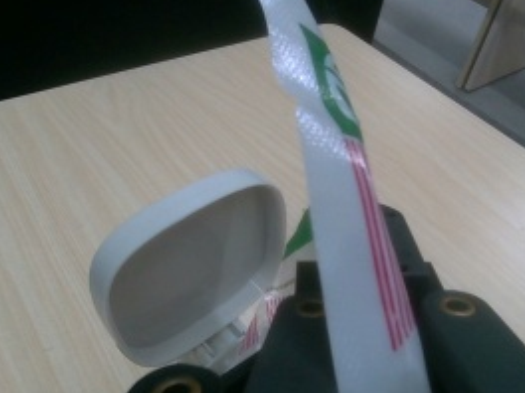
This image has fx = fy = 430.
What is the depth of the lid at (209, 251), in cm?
14.6
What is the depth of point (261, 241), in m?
0.183
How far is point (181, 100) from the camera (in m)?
0.458
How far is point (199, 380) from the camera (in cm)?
6.2
